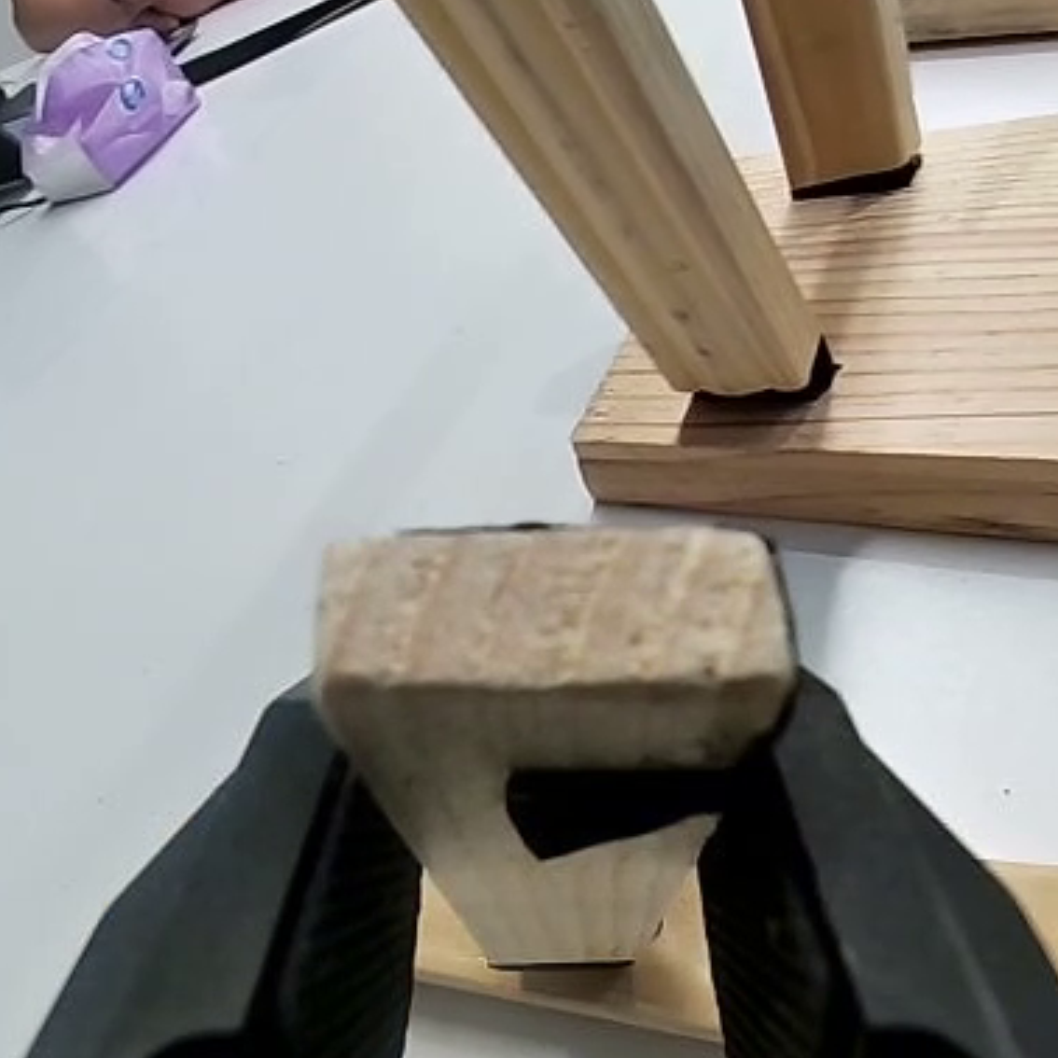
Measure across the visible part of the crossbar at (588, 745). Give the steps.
Actual size ≈ 3.0 cm
Opposite edges: (342, 745), (751, 745)
Apparent size = 751 - 342 = 409 px
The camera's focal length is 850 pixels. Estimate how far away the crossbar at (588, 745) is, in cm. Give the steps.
Distance = focal length * actual size / apparent size = 850 * 3.0 / 409 = 6.2 cm
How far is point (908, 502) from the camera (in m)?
0.199
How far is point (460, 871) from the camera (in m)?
0.087
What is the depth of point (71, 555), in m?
0.352
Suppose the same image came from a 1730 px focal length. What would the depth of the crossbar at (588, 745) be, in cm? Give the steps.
Distance = focal length * actual size / apparent size = 1730 * 3.0 / 409 = 12.7 cm
